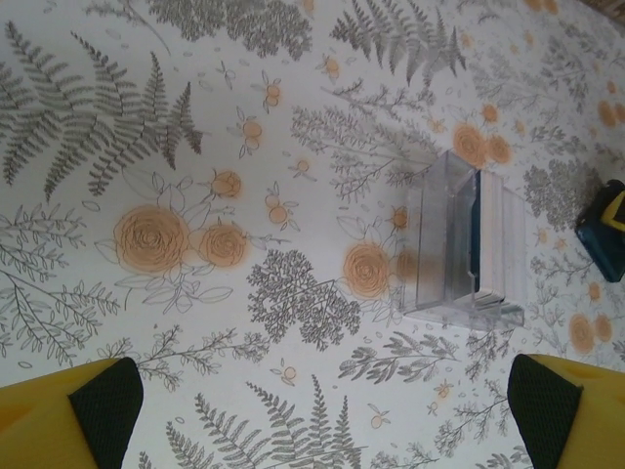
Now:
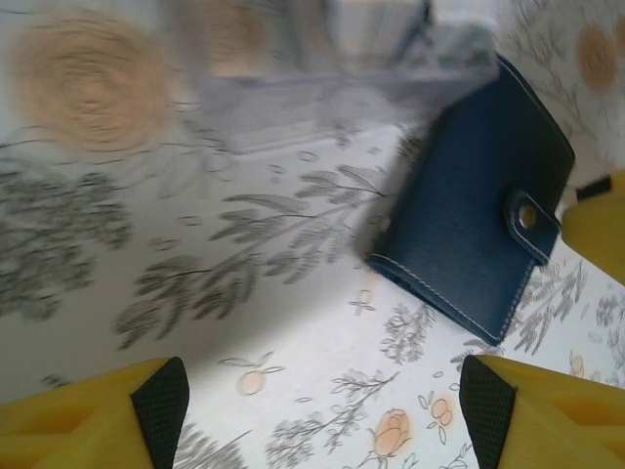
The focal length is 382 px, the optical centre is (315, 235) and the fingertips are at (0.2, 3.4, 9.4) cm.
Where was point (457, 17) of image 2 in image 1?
[512, 301]
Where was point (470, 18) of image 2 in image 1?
[517, 303]
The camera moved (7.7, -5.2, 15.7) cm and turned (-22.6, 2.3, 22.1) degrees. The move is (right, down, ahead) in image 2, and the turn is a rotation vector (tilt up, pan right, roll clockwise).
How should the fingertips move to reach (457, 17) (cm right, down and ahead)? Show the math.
In image 1: (512, 301)
Lens distortion: small
Without the rotation = (512, 301) rotated by (22.6, -2.3, -22.1) degrees = (483, 73)
Parallax in y = 73 - 17 = 56 px
Pixels from centre = 73 - 235 = -162 px
Depth = (focal length · move down - pixels from centre · move ahead) / parallax = (382 · (-5.2) - (-162) · 15.7) / 56 = (-1986.4 - (-2543.4)) / 56 = 557 / 56 = 9.9 cm
Right of the camera = (x - centre x) · depth / focal length = (457 - 315) · 9.9 / 382 = 3.7 cm
Down from the camera = (y - centre y) · depth / focal length = (17 - 235) · 9.9 / 382 = -5.6 cm
Offset = (right, down, depth) - fingertips = (3.7, -5.6, 9.9) - (0.2, 3.4, 9.4) = (3.5, -9.0, 0.5) cm
If I closed now, would that point be between the fingertips? no
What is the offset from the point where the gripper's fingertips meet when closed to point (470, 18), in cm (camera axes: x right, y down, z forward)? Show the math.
In image 1: (517, 303)
Lens distortion: small
Without the rotation = (517, 303) rotated by (22.6, -2.3, -22.1) degrees = (488, 73)
Parallax in y = 73 - 18 = 55 px
Pixels from centre = 73 - 235 = -162 px
Depth = (focal length · move down - pixels from centre · move ahead) / parallax = (382 · (-5.2) - (-162) · 15.7) / 55 = (-1986.4 - (-2543.4)) / 55 = 557 / 55 = 10.1 cm
Right of the camera = (x - centre x) · depth / focal length = (470 - 315) · 10.1 / 382 = 4.1 cm
Down from the camera = (y - centre y) · depth / focal length = (18 - 235) · 10.1 / 382 = -5.7 cm
Offset = (right, down, depth) - fingertips = (4.1, -5.7, 10.1) - (0.2, 3.4, 9.4) = (3.9, -9.1, 0.7) cm
If I closed now, would that point be between the fingertips? no
